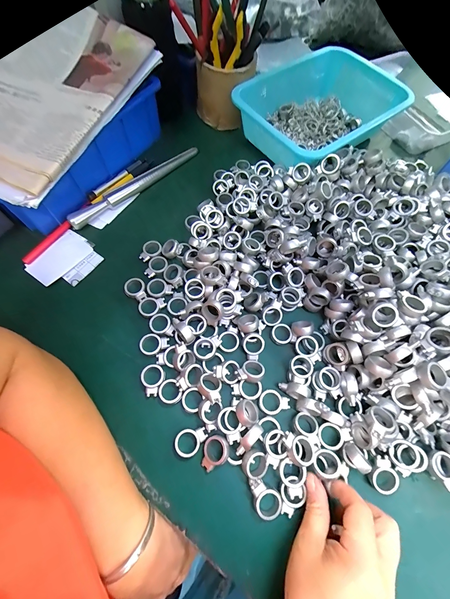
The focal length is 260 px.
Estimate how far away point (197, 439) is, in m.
0.267
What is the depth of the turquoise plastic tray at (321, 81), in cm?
43.4
